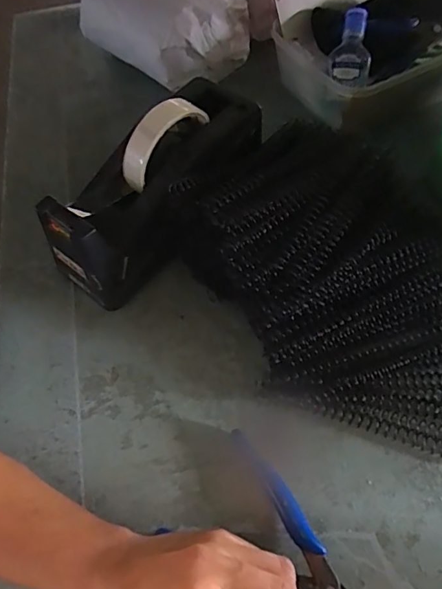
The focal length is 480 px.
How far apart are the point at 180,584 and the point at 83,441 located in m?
0.143

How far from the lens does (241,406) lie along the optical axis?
360 mm

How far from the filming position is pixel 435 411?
345mm

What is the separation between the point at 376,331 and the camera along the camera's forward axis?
1.185 ft

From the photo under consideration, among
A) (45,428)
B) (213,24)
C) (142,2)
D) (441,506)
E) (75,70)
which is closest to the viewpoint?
(441,506)

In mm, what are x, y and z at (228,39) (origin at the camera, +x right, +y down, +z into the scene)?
(8, -293, 532)

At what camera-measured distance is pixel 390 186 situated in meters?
0.380

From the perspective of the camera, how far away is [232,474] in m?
0.336

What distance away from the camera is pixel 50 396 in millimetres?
375

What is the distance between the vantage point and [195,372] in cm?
37.6

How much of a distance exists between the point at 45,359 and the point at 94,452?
0.089 metres

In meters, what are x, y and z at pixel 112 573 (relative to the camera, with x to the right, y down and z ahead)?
(-0.060, 0.153, 0.271)

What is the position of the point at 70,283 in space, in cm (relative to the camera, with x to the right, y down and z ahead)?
(-13.4, -1.1, 42.4)

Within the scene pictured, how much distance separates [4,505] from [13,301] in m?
0.184

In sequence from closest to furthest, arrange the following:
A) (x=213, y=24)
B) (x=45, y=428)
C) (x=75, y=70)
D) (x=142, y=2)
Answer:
(x=45, y=428) → (x=213, y=24) → (x=142, y=2) → (x=75, y=70)

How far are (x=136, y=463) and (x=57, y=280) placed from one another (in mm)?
180

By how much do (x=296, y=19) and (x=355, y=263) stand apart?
34.8 centimetres

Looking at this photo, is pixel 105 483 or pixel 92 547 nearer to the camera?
pixel 92 547

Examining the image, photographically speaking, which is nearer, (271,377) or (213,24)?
(271,377)

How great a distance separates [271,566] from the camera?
0.258m

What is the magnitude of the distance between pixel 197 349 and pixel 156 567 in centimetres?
16.2

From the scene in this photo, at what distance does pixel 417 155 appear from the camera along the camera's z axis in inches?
18.26

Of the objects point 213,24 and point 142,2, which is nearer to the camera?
point 213,24
